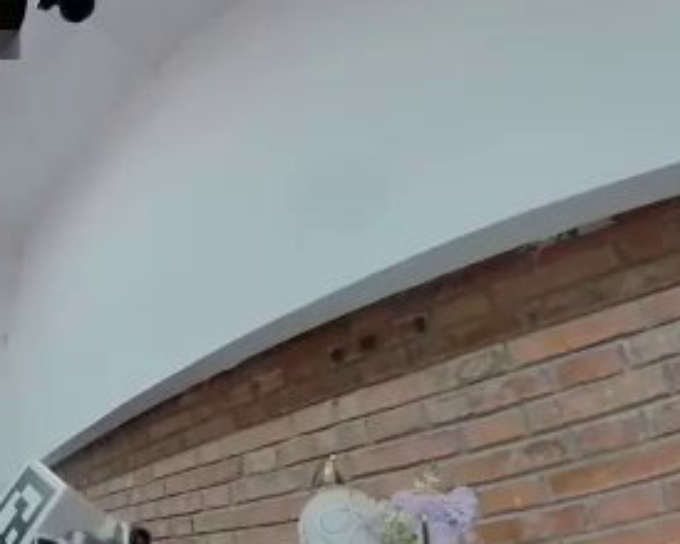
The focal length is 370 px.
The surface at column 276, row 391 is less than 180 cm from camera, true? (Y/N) Y
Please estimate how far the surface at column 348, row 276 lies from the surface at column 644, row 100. 58.7 cm
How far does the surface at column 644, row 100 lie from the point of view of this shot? 50.5 cm
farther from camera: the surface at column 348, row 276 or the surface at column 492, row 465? The surface at column 348, row 276
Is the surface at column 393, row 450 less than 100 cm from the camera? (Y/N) Y
